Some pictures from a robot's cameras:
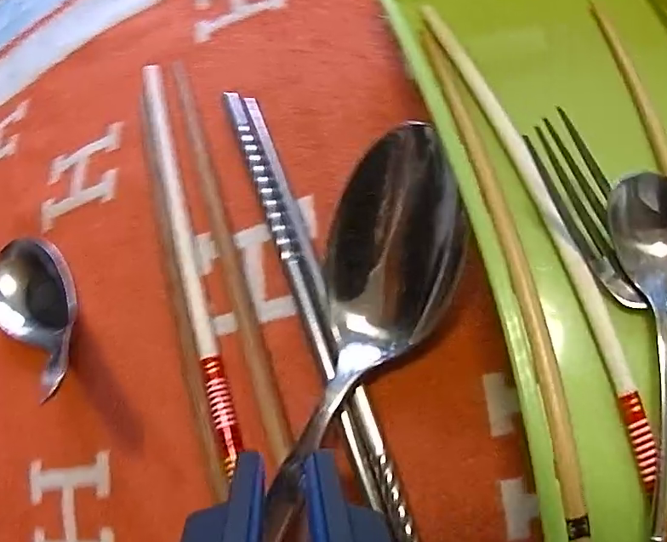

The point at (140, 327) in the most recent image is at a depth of 18 centimetres.
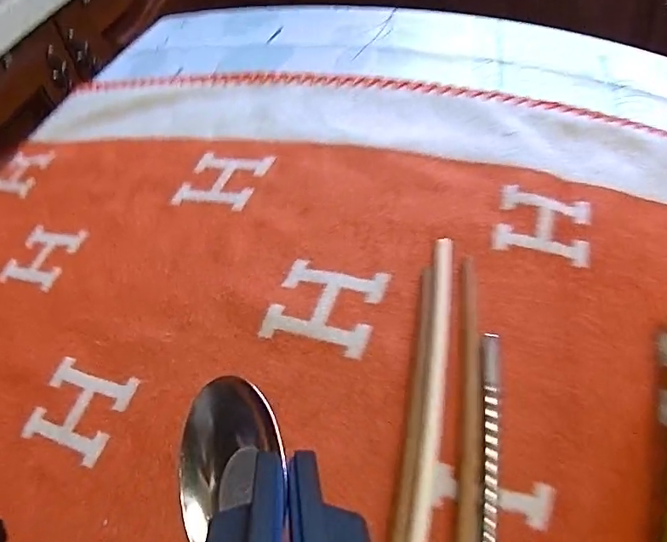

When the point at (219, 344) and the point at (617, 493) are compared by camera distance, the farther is the point at (219, 344).
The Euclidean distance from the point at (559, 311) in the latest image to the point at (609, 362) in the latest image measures 3 centimetres.
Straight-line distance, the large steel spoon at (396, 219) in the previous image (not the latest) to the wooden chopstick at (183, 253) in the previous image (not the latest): 8 centimetres.
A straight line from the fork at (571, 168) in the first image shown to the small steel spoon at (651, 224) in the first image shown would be 3 centimetres long.
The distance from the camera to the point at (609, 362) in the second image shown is 19 centimetres.
